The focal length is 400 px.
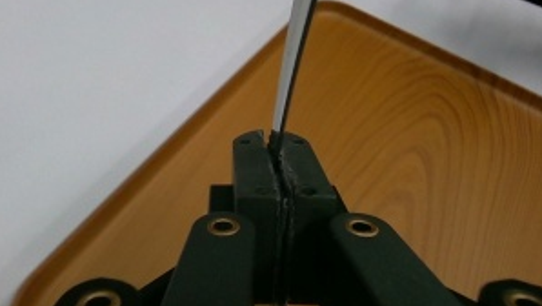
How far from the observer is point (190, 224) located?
8.83 inches

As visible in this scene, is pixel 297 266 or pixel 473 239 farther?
pixel 473 239

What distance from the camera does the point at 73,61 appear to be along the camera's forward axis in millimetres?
283

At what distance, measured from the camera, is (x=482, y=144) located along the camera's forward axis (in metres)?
0.324

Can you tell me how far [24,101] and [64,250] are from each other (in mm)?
121

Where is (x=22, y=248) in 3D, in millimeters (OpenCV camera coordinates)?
(-131, 51, 198)

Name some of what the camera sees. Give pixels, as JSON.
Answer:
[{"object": "thin shaft", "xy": [299, 30]}]

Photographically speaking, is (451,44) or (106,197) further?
(451,44)

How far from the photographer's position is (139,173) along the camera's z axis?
0.227 meters

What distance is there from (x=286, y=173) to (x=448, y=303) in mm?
43

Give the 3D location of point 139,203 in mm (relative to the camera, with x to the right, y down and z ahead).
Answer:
(-77, 29, 225)

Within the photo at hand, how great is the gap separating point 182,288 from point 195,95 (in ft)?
0.812

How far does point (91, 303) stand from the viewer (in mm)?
56

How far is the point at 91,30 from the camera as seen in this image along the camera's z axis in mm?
306

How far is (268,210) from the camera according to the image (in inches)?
3.17

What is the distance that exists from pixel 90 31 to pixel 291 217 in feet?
0.961

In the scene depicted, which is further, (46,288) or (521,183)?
(521,183)

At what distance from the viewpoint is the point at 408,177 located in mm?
284
